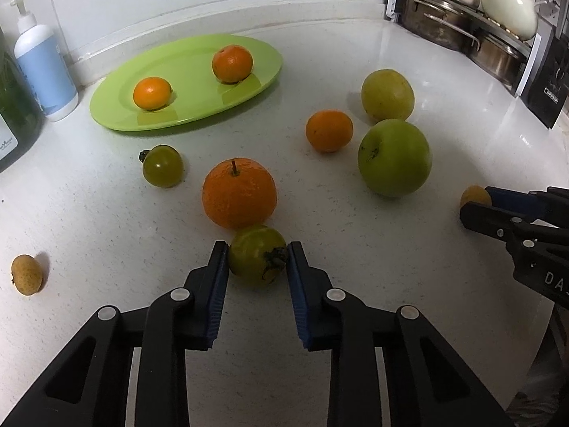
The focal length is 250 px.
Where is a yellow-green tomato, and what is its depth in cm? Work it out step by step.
Location: (259, 249)
Opposite edges: (244, 282), (272, 228)
Size in pixels = sqrt((272 - 244)^2 + (282 - 228)^2) = 61 px
Real size ≈ 2.8 cm
Distance = focal length * real size / size in pixels = 250 * 2.8 / 61 = 11.5 cm
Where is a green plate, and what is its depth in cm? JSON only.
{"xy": [183, 61], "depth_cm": 28.7}
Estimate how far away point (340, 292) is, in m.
0.076
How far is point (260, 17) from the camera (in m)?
0.373
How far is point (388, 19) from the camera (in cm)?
49.0
